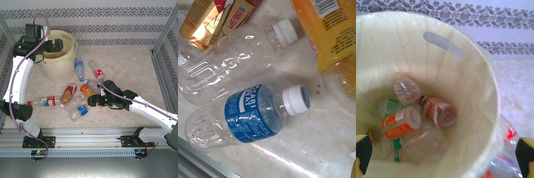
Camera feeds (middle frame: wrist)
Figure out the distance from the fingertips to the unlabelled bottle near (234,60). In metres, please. Estimated at 0.160 m.
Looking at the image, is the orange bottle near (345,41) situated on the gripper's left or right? Right, I think.
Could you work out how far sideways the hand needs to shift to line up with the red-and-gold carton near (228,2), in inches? I'd say 1.6 in left.
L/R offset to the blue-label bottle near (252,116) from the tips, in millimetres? 11 mm left.
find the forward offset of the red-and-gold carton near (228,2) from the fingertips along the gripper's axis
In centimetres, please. Approximately 19.0 cm.
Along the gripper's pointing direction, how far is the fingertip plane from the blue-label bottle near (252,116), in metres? The blue-label bottle near (252,116) is 0.104 m ahead.
